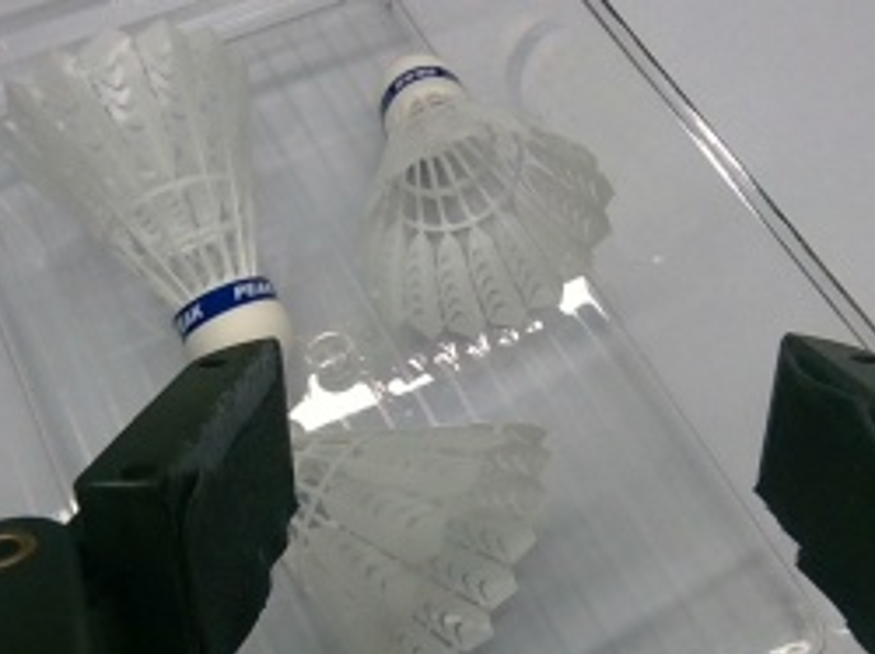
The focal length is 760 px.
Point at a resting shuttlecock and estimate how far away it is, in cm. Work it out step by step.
Pixel: (484, 218)
Endpoints: (380, 169), (566, 281)
Size in the image = √((566 - 380)² + (281 - 169)²) = 217 px
Physical size ≈ 6.1 cm
Distance = focal length · physical size / size in the image = 760 · 6.1 / 217 = 21.4 cm
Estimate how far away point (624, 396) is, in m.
0.210
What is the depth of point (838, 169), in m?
0.245
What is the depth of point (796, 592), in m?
0.193
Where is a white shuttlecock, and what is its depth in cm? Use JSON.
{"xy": [127, 117], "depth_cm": 16.9}
